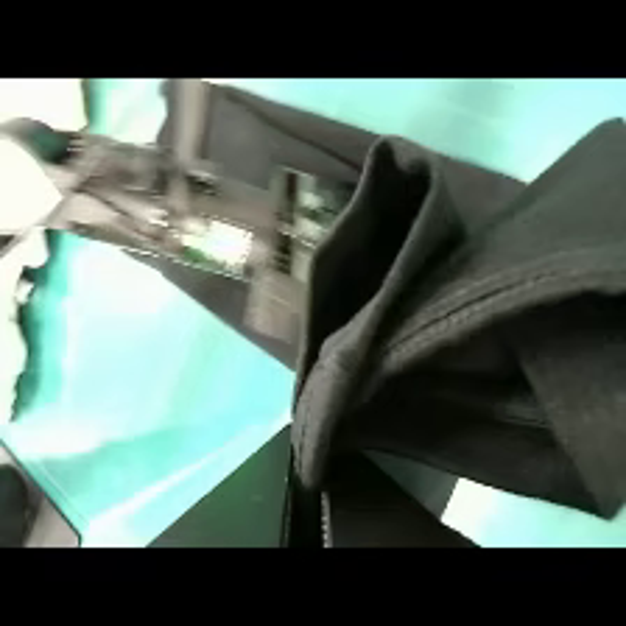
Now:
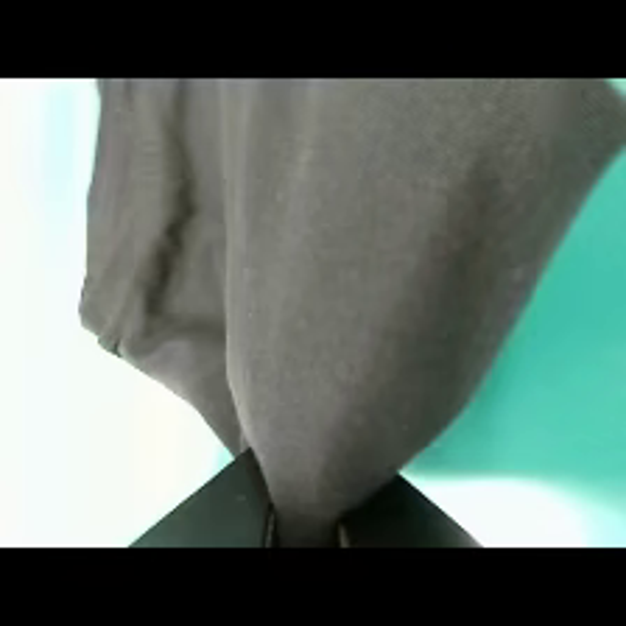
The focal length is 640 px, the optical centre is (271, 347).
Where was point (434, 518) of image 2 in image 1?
on the gripper
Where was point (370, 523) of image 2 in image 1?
on the gripper
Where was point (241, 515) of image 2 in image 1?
on the gripper
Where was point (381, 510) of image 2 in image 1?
on the gripper
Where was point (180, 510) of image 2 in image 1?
on the gripper
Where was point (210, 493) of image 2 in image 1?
on the gripper
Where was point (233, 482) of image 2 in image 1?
on the gripper
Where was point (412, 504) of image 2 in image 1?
on the gripper
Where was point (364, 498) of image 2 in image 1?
on the gripper
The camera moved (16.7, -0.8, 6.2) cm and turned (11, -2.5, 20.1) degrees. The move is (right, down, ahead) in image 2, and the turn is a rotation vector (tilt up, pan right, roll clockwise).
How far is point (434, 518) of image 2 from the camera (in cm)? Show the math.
Same point in image 1: it moves with the camera, so can't triangulate
Depth by eye ≈ 11.2 cm
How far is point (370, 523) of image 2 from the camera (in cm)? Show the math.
Same point in image 1: it moves with the camera, so can't triangulate
Depth by eye ≈ 11.2 cm
